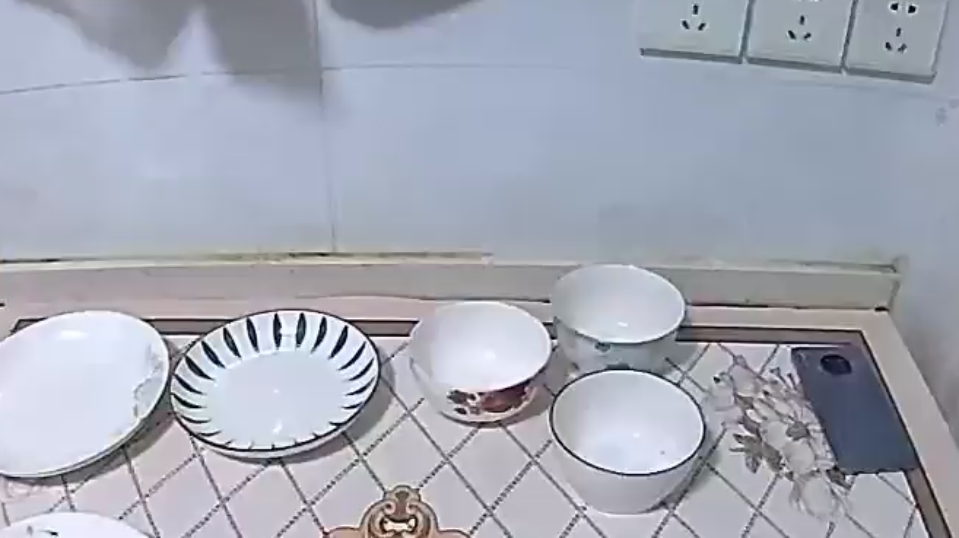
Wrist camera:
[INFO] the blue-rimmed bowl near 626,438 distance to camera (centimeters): 71
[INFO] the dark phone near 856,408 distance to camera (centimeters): 76
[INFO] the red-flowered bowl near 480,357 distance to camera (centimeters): 74
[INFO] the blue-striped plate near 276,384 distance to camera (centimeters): 76
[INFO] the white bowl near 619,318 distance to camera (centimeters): 76
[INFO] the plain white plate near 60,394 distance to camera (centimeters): 74
